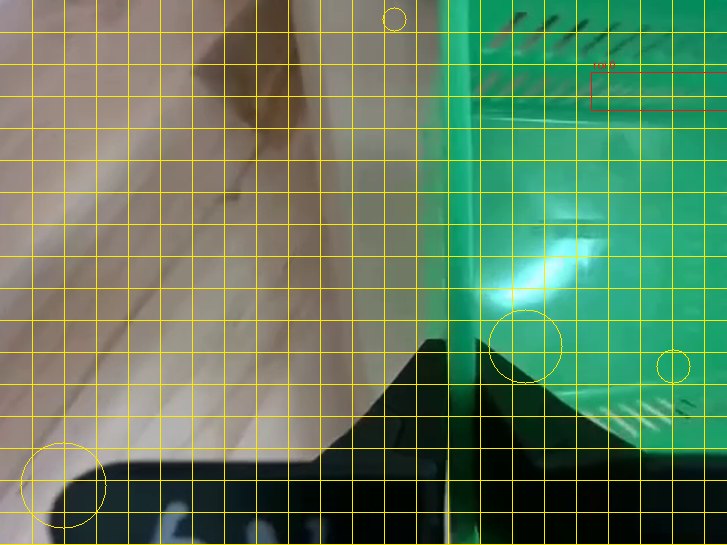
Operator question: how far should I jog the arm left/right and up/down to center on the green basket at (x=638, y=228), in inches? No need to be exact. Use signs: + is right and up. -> 4, 0
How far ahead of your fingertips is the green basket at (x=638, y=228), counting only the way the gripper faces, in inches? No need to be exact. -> 4
